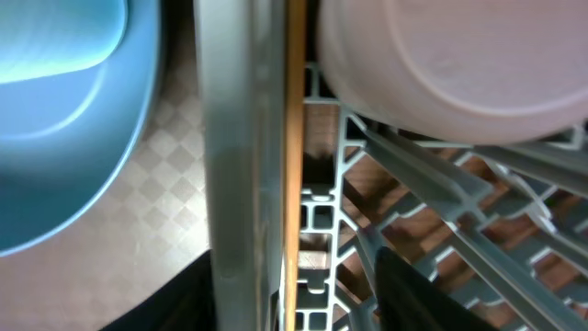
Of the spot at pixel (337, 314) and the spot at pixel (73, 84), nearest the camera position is the spot at pixel (73, 84).
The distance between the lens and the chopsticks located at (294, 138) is 128 millimeters.
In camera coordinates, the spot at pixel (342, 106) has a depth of 135 millimeters.
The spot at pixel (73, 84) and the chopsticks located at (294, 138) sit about 113 millimeters from each other.
